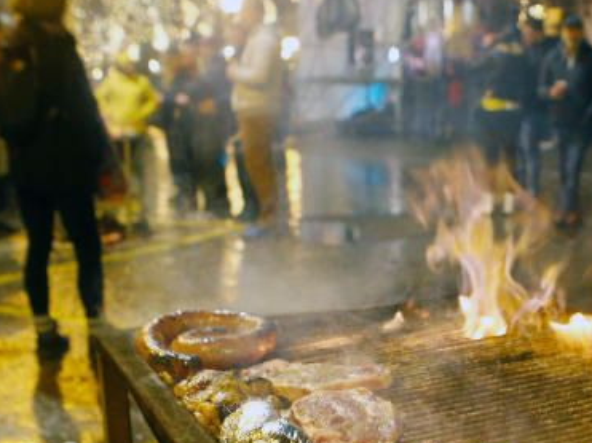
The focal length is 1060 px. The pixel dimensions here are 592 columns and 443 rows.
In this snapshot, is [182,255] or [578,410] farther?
[182,255]

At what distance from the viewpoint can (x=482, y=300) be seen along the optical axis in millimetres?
3013

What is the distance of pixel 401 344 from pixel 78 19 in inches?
2197

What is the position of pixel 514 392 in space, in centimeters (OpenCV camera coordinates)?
(51, 40, 242)

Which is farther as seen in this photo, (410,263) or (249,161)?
(249,161)

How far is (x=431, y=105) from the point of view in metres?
25.2

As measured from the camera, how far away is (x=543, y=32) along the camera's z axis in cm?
1287

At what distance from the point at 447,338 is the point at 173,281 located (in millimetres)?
6377

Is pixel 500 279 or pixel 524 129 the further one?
pixel 524 129

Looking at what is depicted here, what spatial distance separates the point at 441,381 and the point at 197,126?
444 inches

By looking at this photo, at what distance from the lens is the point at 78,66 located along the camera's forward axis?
6911 mm

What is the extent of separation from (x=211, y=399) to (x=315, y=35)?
28.0 m

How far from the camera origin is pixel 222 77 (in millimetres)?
13794

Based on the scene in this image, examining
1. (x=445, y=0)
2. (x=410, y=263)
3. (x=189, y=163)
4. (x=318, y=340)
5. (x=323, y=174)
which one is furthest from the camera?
(x=445, y=0)

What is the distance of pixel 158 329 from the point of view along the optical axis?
2.67 meters

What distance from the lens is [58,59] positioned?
6.80 m

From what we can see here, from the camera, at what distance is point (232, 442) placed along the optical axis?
6.42 feet

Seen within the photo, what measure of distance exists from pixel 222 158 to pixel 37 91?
23.3ft

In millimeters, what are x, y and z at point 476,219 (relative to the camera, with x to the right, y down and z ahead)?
(616, -10, 3586)

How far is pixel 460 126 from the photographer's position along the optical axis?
22.1 m

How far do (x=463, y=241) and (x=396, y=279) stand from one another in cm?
559

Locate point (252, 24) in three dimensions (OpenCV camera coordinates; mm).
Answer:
(-443, -2165, 12128)

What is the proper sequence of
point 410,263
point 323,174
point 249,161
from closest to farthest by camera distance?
point 410,263
point 249,161
point 323,174
